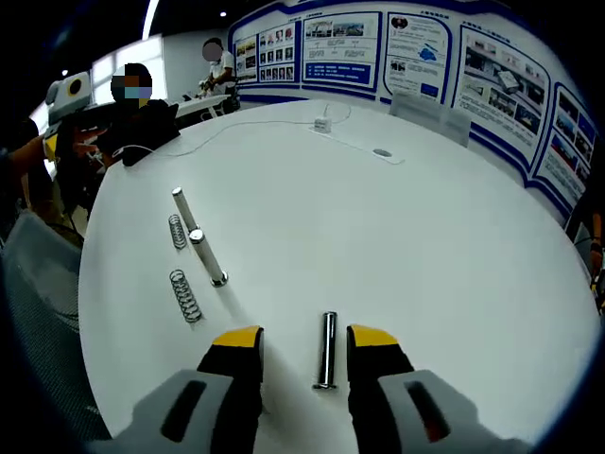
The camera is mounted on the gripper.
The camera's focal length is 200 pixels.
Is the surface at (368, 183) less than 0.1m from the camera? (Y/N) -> N
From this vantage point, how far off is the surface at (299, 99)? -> Approx. 2.54m
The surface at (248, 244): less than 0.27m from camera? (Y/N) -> Y
